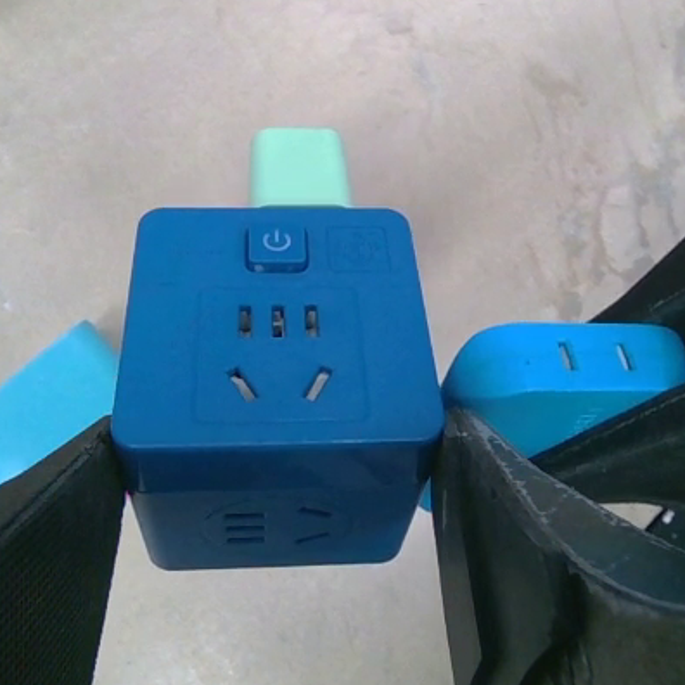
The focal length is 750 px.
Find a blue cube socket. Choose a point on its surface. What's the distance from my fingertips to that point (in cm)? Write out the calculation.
Where the fingertips would meet: pixel (291, 421), depth ≈ 14.8 cm
Blue cube socket: pixel (275, 414), depth ≈ 13.1 cm
Forward = object depth - fingertip depth = 13.1 - 14.8 = -1.7 cm
Right of the fingertips ≈ -0.2 cm
Down from the fingertips ≈ -0.4 cm
Straight-line distance = √(forward² + right² + down²) = √((-1.7)² + (-0.2)² + (-0.4)²) = 1.8 cm
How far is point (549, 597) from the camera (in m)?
0.08
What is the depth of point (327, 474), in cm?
13.4
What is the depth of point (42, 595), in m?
0.10
